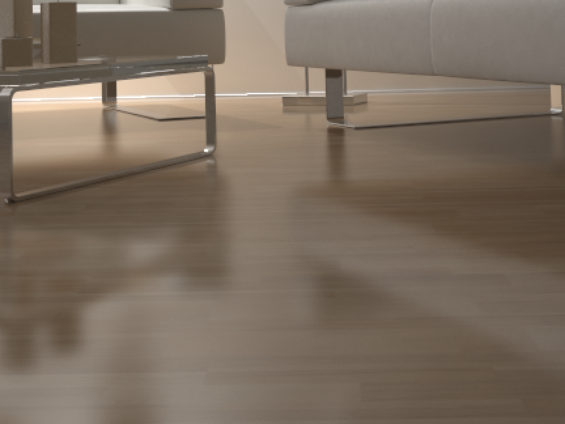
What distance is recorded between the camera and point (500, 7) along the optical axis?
2.46 m

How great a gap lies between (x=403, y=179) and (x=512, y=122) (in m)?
1.23

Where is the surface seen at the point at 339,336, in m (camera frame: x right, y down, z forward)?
(0.06, 0.13, 1.28)

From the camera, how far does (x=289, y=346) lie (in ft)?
4.11

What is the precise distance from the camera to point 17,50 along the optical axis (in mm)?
2409

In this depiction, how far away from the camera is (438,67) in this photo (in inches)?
107

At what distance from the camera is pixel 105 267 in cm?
165

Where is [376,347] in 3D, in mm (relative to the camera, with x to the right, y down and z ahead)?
(96, 134, 1239)

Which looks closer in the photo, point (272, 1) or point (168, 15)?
point (168, 15)

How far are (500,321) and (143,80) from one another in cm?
385

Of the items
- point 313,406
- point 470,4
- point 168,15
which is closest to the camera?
point 313,406

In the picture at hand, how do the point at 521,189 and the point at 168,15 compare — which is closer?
the point at 521,189

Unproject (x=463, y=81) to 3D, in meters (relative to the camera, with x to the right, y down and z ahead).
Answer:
(0.79, -0.56, 4.98)

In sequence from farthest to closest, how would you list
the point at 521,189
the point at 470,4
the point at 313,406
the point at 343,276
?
the point at 470,4, the point at 521,189, the point at 343,276, the point at 313,406

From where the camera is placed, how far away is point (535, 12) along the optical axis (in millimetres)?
2341

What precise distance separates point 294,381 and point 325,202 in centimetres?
103

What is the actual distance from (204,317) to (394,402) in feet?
1.17

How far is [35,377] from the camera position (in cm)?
117

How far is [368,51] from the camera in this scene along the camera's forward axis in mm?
3027

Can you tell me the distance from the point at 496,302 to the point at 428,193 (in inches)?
32.7

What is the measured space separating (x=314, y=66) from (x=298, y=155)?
58 cm

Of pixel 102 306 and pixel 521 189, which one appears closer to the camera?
pixel 102 306

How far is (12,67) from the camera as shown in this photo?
7.83 ft
